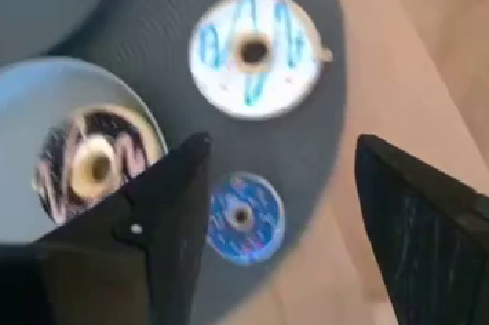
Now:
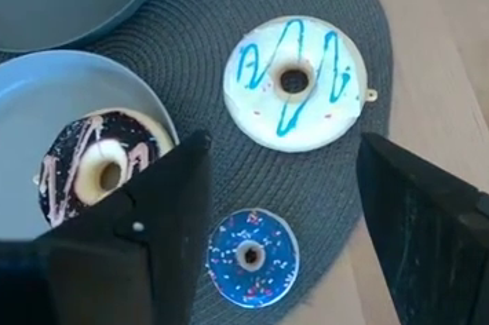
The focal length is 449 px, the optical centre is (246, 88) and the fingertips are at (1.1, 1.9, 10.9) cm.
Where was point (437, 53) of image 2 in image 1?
[381, 3]
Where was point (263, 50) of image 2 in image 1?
[221, 29]
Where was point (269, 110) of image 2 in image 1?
[235, 84]
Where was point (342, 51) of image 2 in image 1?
[293, 19]
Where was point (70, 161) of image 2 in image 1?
[62, 161]
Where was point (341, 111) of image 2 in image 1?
[300, 74]
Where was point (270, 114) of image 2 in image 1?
[236, 88]
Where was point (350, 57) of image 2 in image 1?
[301, 23]
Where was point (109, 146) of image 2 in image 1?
[96, 142]
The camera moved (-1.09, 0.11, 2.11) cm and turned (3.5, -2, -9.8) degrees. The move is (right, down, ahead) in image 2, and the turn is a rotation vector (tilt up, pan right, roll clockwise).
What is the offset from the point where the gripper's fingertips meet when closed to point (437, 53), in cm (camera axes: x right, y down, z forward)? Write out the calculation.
Same point in image 1: (381, 3)
Lens distortion: small
Corrected for the turn = (381, 3) rotated by (-3.5, 2, 9.8) degrees = (407, 56)
Shift in x = 407 - 437 = -30 px
Pixels from centre = 407 - 246 = 161 px
Depth = (focal length * move right - pixels from centre * move ahead) / shift = (449 * (-1.09) - 161 * 2.11) / (-30) = (-489.41 - 339.71) / (-30) = -829.12 / (-30) = 27.6 cm
Right of the camera = (x - centre x) * depth / focal length = (437 - 246) * 27.6 / 449 = 11.7 cm
Down from the camera = (y - centre y) * depth / focal length = (53 - 88) * 27.6 / 449 = -2.2 cm
From the fingertips = (right, down, depth) - fingertips = (11.7, -2.2, 27.6) - (1.1, 1.9, 10.9) = (10.6, -4.1, 16.7) cm
Between the fingers? no
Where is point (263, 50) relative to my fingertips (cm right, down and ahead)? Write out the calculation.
Same point in image 1: (221, 29)
Lens distortion: small
Corrected for the turn = (221, 29) rotated by (-3.5, 2, 9.8) degrees = (245, 55)
Shift in x = 245 - 263 = -18 px
Pixels from centre = 245 - 246 = -1 px
Depth = (focal length * move right - pixels from centre * move ahead) / shift = (449 * (-1.09) - (-1) * 2.11) / (-18) = (-489.41 - (-2.11)) / (-18) = -487.3 / (-18) = 27.1 cm
Right of the camera = (x - centre x) * depth / focal length = (263 - 246) * 27.1 / 449 = 1.0 cm
Down from the camera = (y - centre y) * depth / focal length = (50 - 88) * 27.1 / 449 = -2.3 cm
From the fingertips = (right, down, depth) - fingertips = (1.0, -2.3, 27.1) - (1.1, 1.9, 10.9) = (-0.1, -4.2, 16.2) cm
Between the fingers? no
